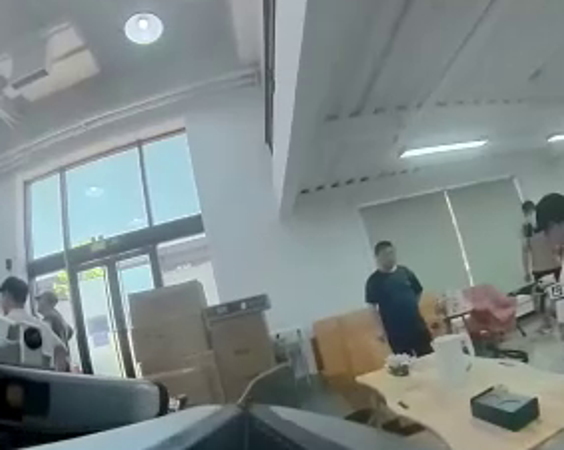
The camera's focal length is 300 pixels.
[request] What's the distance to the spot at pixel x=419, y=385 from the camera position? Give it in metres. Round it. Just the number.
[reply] 1.5
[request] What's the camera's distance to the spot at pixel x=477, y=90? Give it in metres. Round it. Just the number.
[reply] 2.7
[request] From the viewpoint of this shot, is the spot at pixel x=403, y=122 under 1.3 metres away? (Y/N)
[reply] N.
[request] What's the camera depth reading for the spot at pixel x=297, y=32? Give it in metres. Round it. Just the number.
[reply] 1.5
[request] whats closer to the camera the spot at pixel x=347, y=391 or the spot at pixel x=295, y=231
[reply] spot at pixel x=347, y=391
